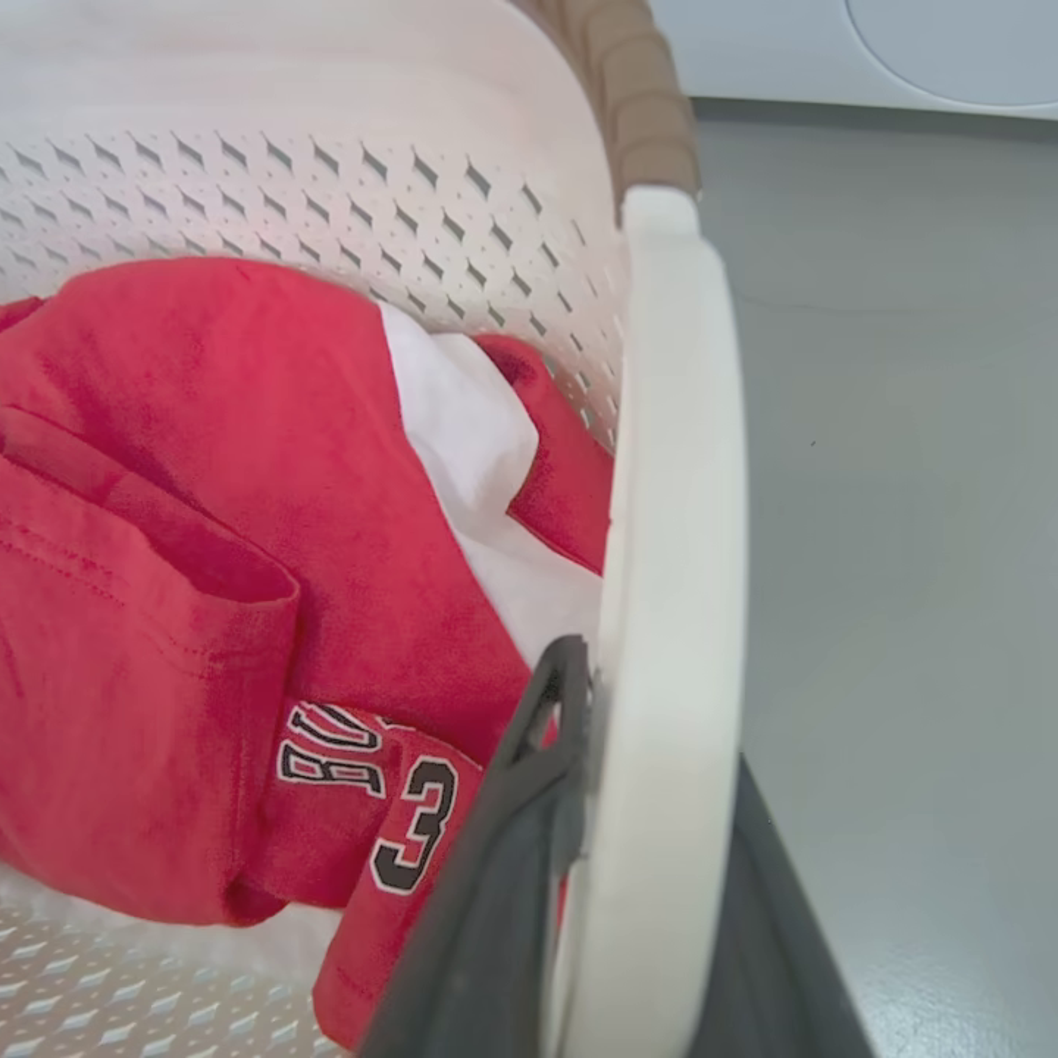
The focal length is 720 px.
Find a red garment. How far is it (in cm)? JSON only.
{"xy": [196, 673], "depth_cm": 14.9}
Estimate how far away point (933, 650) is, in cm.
20.2
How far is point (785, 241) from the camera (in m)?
0.23
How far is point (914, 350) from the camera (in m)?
0.22
